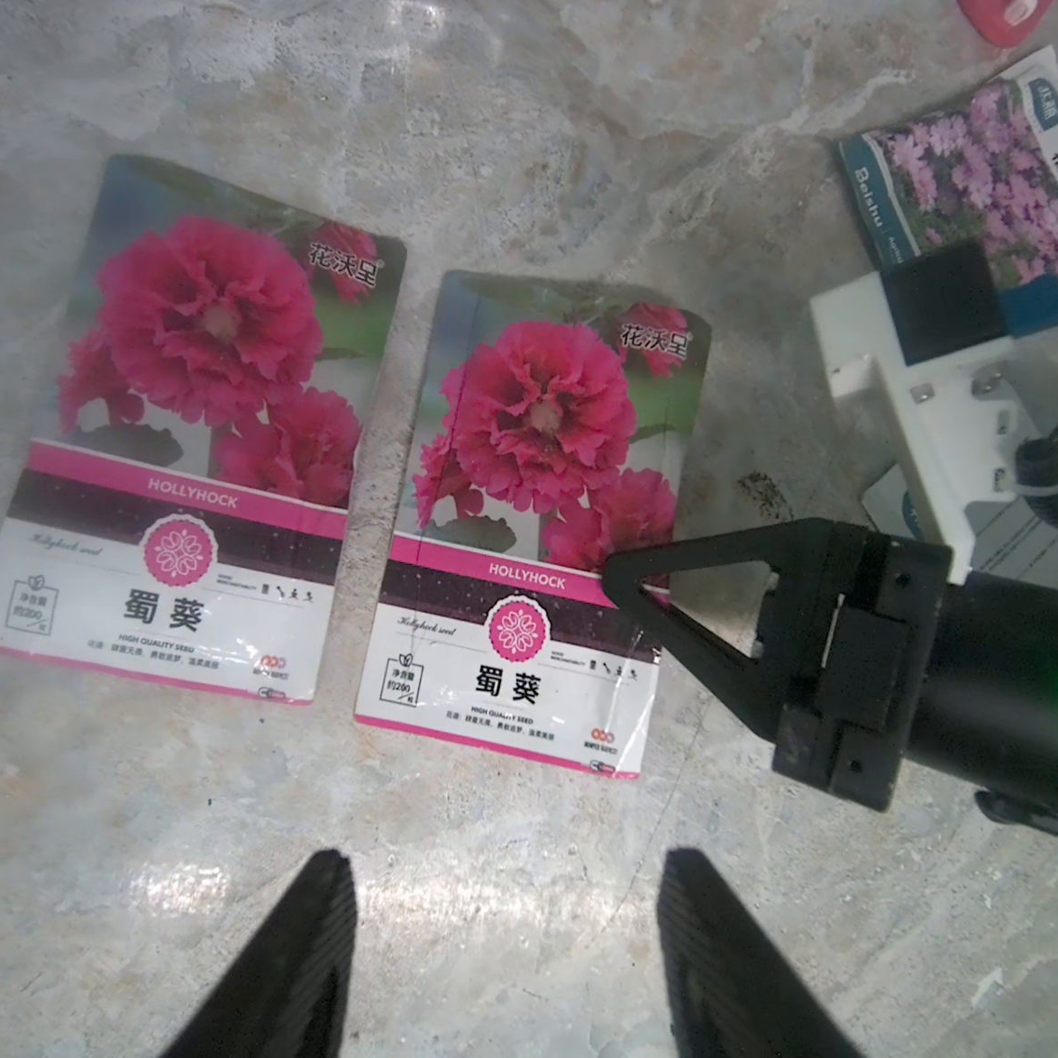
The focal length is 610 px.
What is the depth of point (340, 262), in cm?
24.1
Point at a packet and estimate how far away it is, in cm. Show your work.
Pixel: (176, 523)
Endpoints: (142, 677), (245, 191)
Span in pixels = √((245 - 142)² + (677 - 191)²) = 497 px
Physical span ≈ 17.6 cm
Depth = focal length · physical span / span in pixels = 610 · 17.6 / 497 = 21.6 cm
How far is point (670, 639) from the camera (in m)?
0.22
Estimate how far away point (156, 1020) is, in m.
0.21
